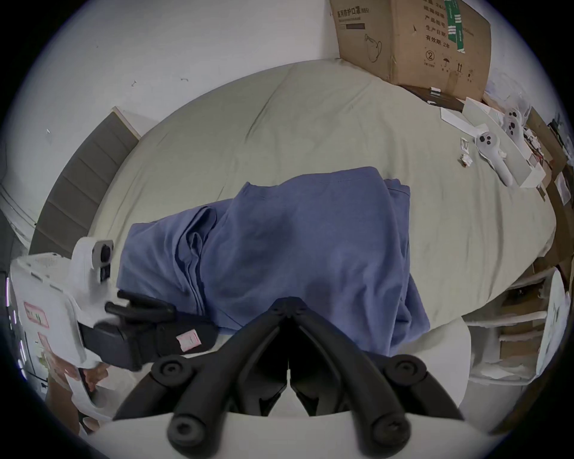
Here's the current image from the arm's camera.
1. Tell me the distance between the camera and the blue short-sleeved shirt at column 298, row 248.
approx. 173 mm
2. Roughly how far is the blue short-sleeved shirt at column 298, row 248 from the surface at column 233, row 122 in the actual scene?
approx. 373 mm
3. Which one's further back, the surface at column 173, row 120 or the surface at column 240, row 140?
the surface at column 173, row 120
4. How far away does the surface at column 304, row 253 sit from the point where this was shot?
approx. 169 mm
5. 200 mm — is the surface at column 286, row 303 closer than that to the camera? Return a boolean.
true
